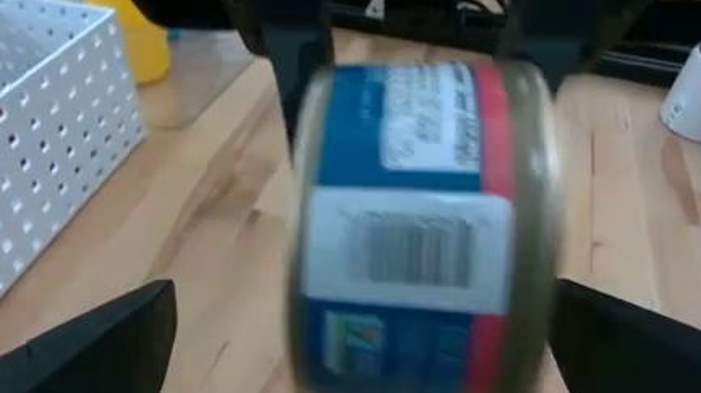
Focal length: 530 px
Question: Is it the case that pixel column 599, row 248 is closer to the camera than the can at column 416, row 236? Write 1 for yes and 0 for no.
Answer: 0

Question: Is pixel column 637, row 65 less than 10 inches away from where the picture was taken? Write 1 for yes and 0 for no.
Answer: 0

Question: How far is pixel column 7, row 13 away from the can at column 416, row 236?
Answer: 18.6 inches.

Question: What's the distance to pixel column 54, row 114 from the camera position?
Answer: 13.8 inches.

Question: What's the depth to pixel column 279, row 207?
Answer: 16.7 inches.

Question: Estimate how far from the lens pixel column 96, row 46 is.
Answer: 15.0 inches.

